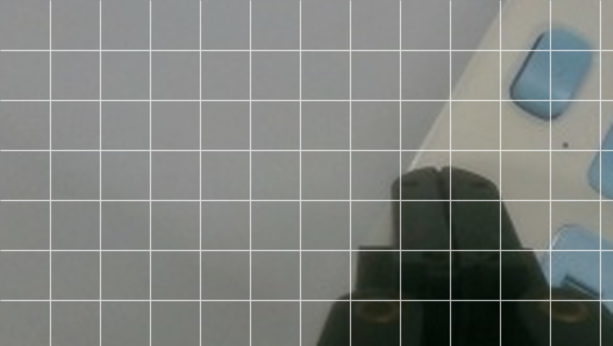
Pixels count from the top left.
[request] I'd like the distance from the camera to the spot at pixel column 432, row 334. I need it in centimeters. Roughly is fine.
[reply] Looks like 8 cm.
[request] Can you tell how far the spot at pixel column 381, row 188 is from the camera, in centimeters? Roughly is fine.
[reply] Somewhere near 14 cm.
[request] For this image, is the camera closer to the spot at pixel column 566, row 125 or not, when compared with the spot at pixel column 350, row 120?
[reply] yes
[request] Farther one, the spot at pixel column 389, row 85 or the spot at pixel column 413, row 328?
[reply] The spot at pixel column 389, row 85.
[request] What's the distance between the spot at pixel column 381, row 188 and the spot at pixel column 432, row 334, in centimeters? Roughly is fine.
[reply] 7 cm or so.
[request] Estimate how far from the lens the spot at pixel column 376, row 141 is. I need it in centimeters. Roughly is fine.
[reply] Roughly 14 cm from the viewpoint.
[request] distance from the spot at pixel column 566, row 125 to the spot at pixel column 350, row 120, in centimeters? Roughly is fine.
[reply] Looks like 5 cm.
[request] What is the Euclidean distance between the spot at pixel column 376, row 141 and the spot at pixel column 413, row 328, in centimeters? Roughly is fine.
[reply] roughly 8 cm
